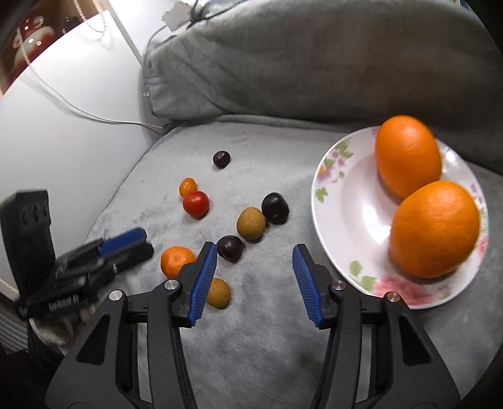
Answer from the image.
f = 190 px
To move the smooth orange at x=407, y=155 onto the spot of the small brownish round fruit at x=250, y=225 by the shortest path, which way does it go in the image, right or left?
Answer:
left
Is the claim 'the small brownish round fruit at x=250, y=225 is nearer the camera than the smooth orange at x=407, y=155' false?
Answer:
yes
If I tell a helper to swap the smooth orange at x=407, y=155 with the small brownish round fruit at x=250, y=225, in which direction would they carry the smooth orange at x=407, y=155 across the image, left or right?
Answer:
left
